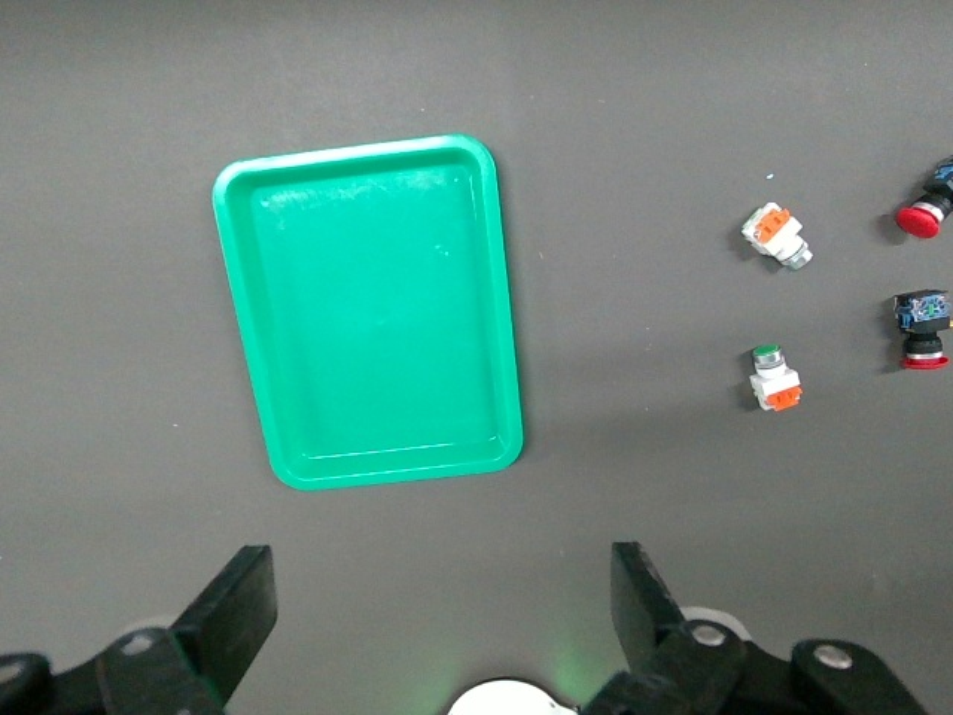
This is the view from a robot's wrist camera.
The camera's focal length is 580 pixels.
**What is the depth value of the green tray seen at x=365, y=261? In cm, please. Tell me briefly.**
The z-distance from the camera to the green tray seen at x=365, y=261 is 57 cm.

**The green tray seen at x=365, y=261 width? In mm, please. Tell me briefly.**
The true width of the green tray seen at x=365, y=261 is 262 mm.

